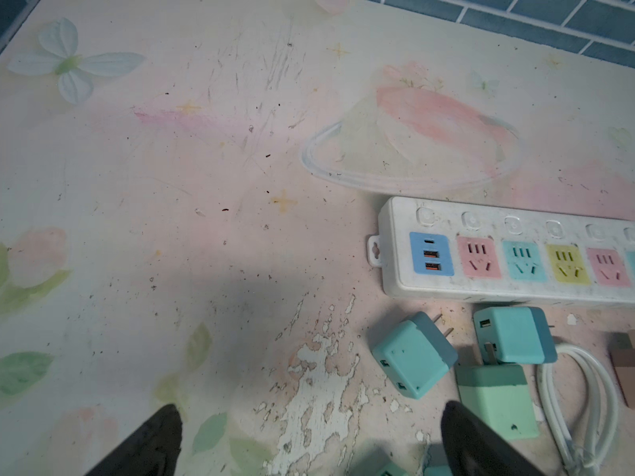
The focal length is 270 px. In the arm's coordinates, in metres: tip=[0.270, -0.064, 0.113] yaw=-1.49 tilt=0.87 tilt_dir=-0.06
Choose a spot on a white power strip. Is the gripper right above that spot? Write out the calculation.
White power strip: at (474, 253)
Going straight down, the gripper lands at: (281, 396)
Error right in the image ≈ 0.156 m
Error up in the image ≈ 0.101 m
Image right, in the arm's axes = (cos(yaw), sin(yaw)) = (cos(-1.49), sin(-1.49)) = (0.081, -0.997)
Image up, in the arm's axes = (-sin(yaw), cos(yaw)) = (0.997, 0.081)
Move = error right * image right + error up * image up = 0.156 * (0.081, -0.997) + 0.101 * (0.997, 0.081) = (0.113, -0.147) m
New position = tip + move = (0.270, -0.064) + (0.113, -0.147) = (0.383, -0.211) m
Distance to move = sqrt(0.113^2 + (-0.147)^2) = 0.185 m
Lined up (within 0.02 m)? 0.185 >= 0.02, so no
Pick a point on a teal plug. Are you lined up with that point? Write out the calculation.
Teal plug: at (416, 356)
Going straight down, the gripper lands at: (281, 396)
Error right in the image ≈ 0.092 m
Error up in the image ≈ 0.025 m
Image right, in the arm's axes = (cos(yaw), sin(yaw)) = (cos(-1.49), sin(-1.49)) = (0.081, -0.997)
Image up, in the arm's axes = (-sin(yaw), cos(yaw)) = (0.997, 0.081)
Move = error right * image right + error up * image up = 0.092 * (0.081, -0.997) + 0.025 * (0.997, 0.081) = (0.032, -0.090) m
New position = tip + move = (0.270, -0.064) + (0.032, -0.090) = (0.302, -0.154) m
Distance to move = sqrt(0.032^2 + (-0.090)^2) = 0.096 m
Lined up (within 0.02 m)? 0.096 >= 0.02, so no
